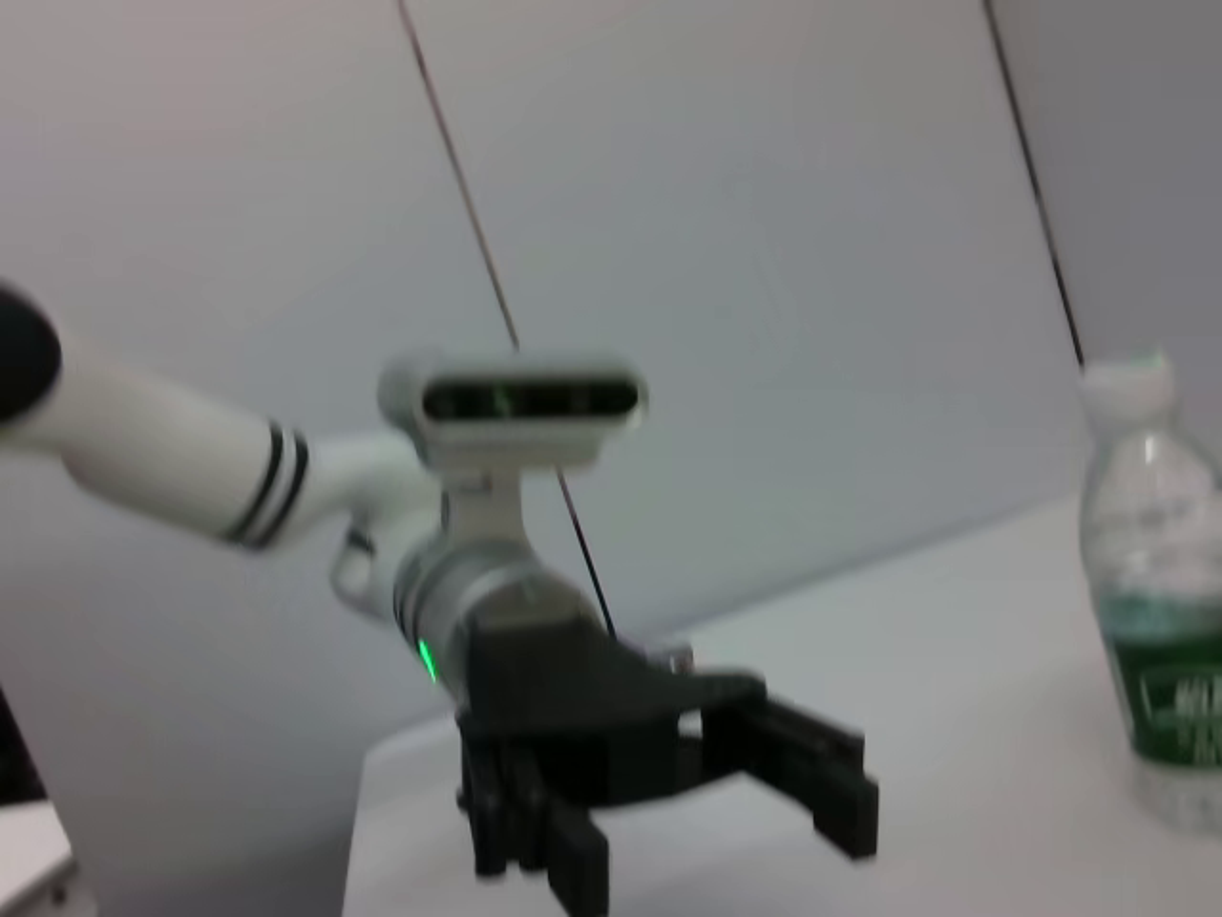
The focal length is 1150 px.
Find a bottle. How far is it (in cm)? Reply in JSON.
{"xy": [1152, 505], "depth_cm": 41.2}
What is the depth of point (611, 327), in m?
0.84
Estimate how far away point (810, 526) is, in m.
0.89
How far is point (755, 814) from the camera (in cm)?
55.5
